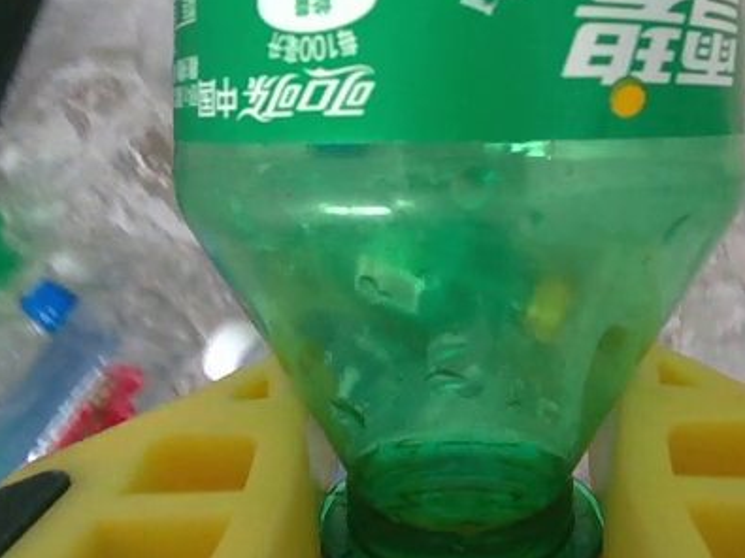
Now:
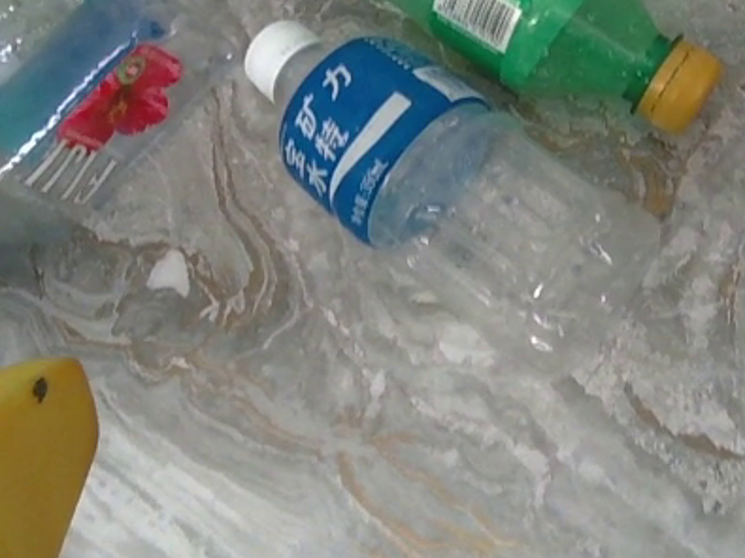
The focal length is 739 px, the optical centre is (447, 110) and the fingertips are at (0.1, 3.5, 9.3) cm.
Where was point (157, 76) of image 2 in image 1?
[124, 388]
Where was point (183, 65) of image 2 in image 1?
[145, 372]
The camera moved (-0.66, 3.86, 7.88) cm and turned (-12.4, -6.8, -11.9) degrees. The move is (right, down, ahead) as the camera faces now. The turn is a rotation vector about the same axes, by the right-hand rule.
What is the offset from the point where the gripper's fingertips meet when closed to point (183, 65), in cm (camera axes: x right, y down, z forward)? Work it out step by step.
Same point in image 1: (145, 372)
Lens distortion: small
Corrected for the turn = (145, 372) rotated by (12.4, 6.8, 11.9) degrees = (226, 144)
Disparity in y = 144 - 65 = 79 px
Pixels from centre = 144 - 110 = 34 px
Depth = (focal length * move down - pixels from centre * move ahead) / disparity = (739 * 3.86 - 34 * 7.88) / 79 = (2852.54 - 267.92) / 79 = 2584.62 / 79 = 32.7 cm
Right of the camera = (x - centre x) * depth / focal length = (183 - 447) * 32.7 / 739 = -11.7 cm
Down from the camera = (y - centre y) * depth / focal length = (65 - 110) * 32.7 / 739 = -2.0 cm
Offset = (right, down, depth) - fingertips = (-11.7, -2.0, 32.7) - (0.1, 3.5, 9.3) = (-11.8, -5.5, 23.4) cm
Would the fingertips close on that exact spot? no
